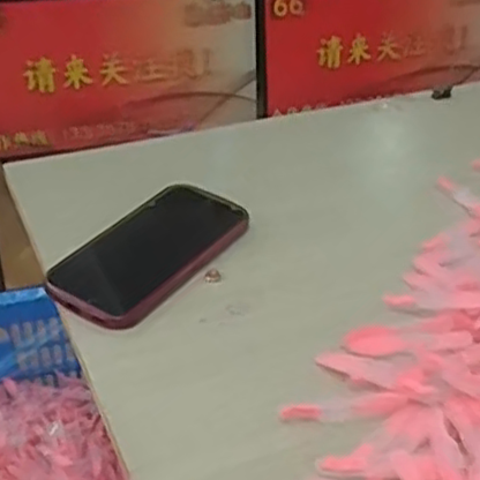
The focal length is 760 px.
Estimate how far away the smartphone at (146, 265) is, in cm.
57.4
